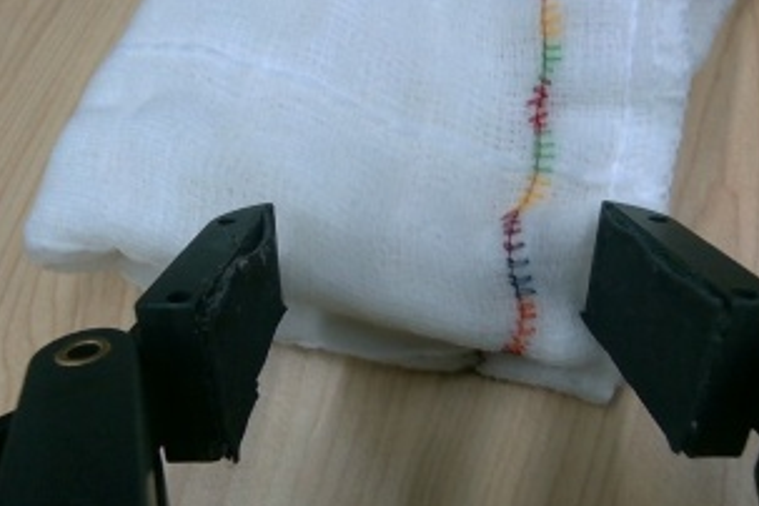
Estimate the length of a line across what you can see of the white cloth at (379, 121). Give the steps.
Real size ≈ 12.2 cm
Opposite edges: (103, 64), (668, 181)
Apparent size = √((668 − 103)² + (181 − 64)²) = 577 px
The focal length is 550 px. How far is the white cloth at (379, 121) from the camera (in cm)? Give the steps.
Depth = focal length × real size ÷ apparent size = 550 × 12.2 ÷ 577 = 11.6 cm
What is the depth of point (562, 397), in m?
0.110
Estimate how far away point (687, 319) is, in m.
0.072
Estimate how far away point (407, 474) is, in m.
0.110
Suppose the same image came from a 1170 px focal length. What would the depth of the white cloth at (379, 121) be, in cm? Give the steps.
Depth = focal length × real size ÷ apparent size = 1170 × 12.2 ÷ 577 = 24.7 cm
